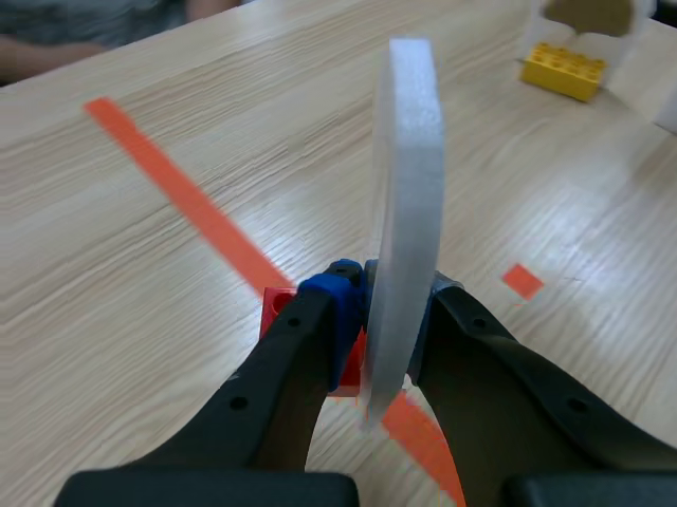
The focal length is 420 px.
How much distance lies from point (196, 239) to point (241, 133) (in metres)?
0.104

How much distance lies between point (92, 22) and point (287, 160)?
0.403m

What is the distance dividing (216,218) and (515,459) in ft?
0.765

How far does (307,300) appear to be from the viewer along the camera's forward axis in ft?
0.349

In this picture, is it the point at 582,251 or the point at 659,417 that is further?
the point at 582,251

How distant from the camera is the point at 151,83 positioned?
348 millimetres

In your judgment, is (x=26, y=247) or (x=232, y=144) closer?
(x=26, y=247)

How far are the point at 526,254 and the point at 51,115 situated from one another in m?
0.364

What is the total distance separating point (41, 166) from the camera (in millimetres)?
288

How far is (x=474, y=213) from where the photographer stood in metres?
0.281

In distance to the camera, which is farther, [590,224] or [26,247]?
[590,224]

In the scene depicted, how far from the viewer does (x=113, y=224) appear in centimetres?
26.1

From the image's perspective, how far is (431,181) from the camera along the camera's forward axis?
0.071 metres

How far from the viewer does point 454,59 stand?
0.394m

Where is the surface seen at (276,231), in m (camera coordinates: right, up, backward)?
(-0.042, 0.019, -0.264)

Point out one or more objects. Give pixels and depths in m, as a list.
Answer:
- white leaf card [407,157]: 0.071 m

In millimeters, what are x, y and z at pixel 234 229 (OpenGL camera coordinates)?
(-68, 21, -263)

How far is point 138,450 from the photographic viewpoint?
187 millimetres
